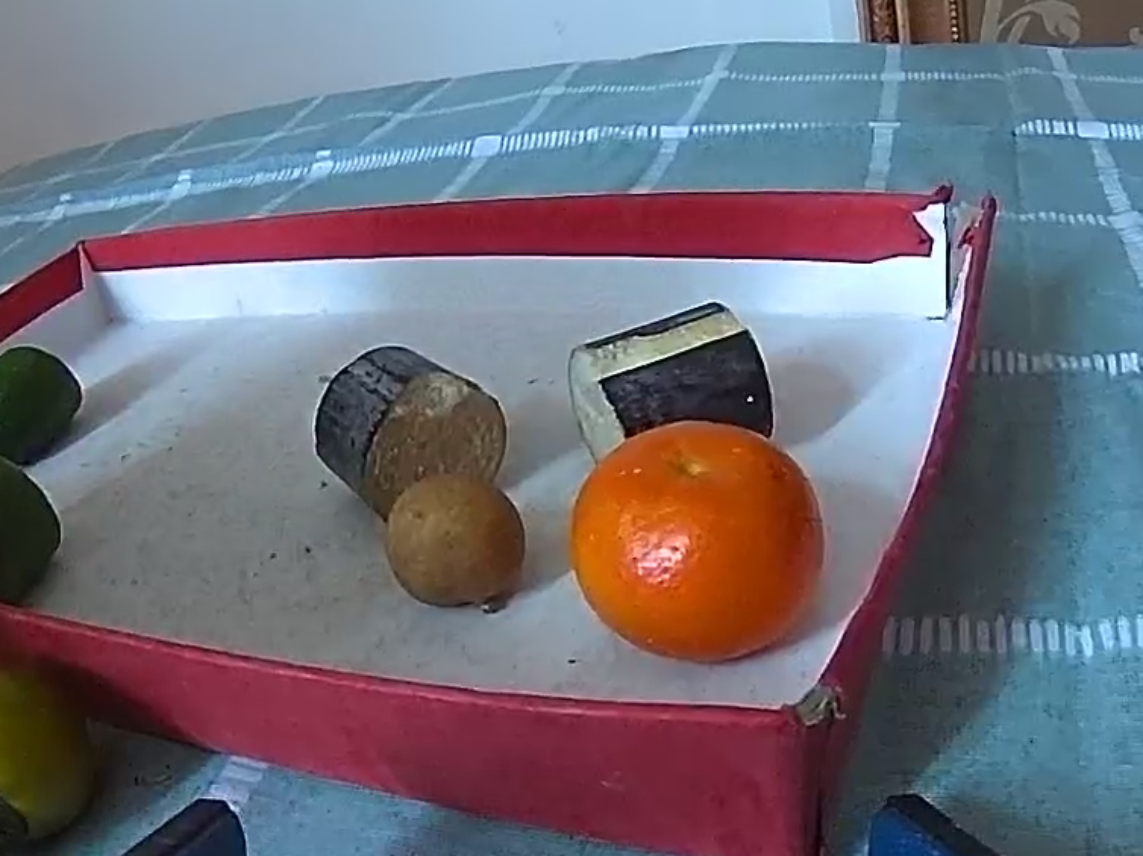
Wider than 0.6 in? I mean the brown round fruit seen at (457, 544). Write 1 for yes and 0 for no.
=> 1
Let me check the distance from the brown round fruit seen at (457, 544) to the green round fruit seen at (2, 764).
=> approx. 3.7 in
Is the green round fruit seen at (2, 764) nearer the camera than the red-walled tray seen at (220, 599), or is it the reverse?
=> the green round fruit
Guess how far the brown round fruit seen at (457, 544) is from the lens.
=> approx. 8.5 in
